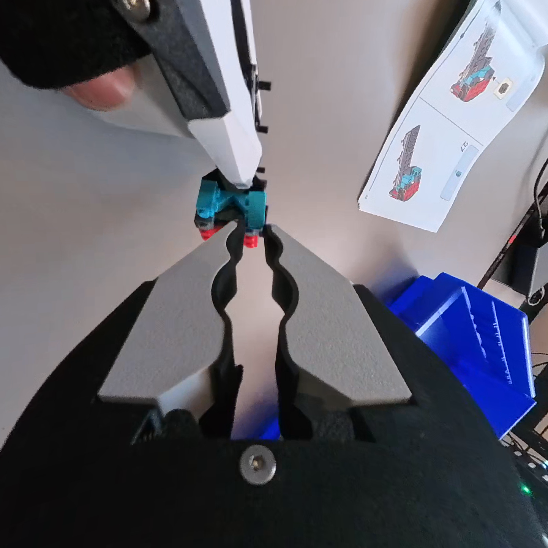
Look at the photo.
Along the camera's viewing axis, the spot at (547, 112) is 34.1cm out.
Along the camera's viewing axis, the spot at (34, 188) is 16.0cm out.
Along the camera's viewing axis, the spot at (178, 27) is 5.7cm out.
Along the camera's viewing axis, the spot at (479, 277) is 44.2cm out.
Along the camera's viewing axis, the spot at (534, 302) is 54.2cm out.
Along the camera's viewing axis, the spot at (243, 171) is 12.6cm out.
